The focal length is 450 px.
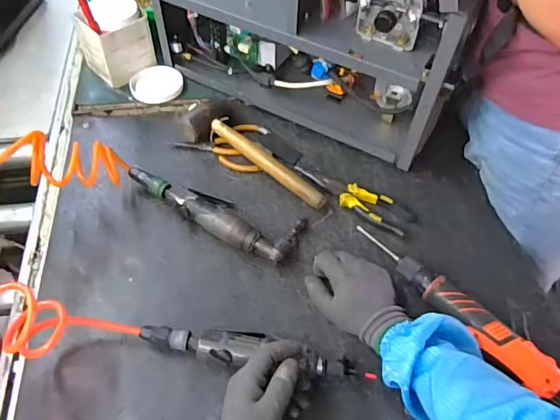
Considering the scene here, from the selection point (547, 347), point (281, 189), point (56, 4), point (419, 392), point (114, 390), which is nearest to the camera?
point (419, 392)

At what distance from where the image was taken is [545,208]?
0.615 m

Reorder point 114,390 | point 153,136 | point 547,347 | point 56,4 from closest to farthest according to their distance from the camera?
point 114,390 < point 547,347 < point 153,136 < point 56,4

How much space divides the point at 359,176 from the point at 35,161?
1.613 feet

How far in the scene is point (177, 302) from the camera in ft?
2.060

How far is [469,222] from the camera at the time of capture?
0.710 metres

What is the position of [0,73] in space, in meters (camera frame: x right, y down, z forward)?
(-0.593, -0.289, 0.929)

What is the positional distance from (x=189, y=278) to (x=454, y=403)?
372 millimetres

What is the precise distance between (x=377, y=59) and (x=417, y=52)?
0.055 meters

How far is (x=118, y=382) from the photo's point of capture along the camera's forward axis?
1.763 feet

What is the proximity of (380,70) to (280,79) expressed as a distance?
0.698 feet

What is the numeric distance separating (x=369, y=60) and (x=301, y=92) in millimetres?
210

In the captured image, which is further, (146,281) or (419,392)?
(146,281)

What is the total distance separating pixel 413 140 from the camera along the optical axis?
709 mm

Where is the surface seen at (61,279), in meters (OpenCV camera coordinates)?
(-0.311, 0.099, 0.626)

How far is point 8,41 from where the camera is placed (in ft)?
3.305

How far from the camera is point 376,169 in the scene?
0.772 meters

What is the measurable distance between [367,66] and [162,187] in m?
0.359

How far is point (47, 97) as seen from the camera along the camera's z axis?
0.877m

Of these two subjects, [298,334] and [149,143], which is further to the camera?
[149,143]

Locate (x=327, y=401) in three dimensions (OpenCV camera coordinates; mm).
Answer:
(57, 230, 542)

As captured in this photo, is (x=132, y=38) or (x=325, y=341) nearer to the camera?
(x=325, y=341)

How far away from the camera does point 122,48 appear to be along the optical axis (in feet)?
2.708
